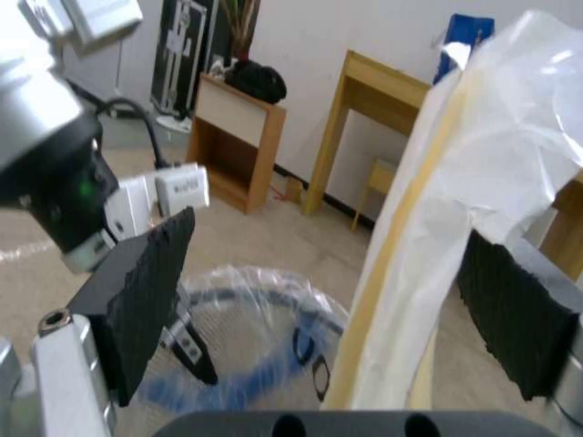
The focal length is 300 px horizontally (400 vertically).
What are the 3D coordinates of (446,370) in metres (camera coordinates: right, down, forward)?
(0.576, 0.426, 1.098)

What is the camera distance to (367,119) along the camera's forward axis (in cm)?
211.6

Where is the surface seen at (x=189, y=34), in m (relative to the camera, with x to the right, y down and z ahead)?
(-0.748, -1.015, 2.163)

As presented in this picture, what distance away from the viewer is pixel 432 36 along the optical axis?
1857 mm

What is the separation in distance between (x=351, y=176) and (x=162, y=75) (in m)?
1.49

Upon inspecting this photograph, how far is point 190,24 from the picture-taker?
7.059 ft

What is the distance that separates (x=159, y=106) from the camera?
7.190 ft

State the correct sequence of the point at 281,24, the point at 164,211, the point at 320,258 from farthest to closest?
the point at 281,24 > the point at 320,258 > the point at 164,211

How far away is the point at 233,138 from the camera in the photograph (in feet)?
5.28

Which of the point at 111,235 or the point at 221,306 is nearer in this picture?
the point at 111,235

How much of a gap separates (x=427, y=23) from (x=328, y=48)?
644 mm

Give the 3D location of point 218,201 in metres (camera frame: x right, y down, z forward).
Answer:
(-0.382, -0.066, 1.552)

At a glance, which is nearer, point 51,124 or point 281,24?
point 51,124

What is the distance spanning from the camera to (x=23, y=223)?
0.89m

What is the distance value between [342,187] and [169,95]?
4.559 feet

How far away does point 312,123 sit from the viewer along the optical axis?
2.18 m

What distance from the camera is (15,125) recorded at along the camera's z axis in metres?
0.16

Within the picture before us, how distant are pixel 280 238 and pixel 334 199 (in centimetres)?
88.4

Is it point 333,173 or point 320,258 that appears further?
point 333,173

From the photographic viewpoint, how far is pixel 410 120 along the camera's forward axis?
5.982 feet

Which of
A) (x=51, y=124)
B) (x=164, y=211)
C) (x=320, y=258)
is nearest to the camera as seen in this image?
(x=51, y=124)

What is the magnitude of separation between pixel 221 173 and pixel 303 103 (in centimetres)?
87.8

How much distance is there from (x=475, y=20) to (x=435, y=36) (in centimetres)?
40.4
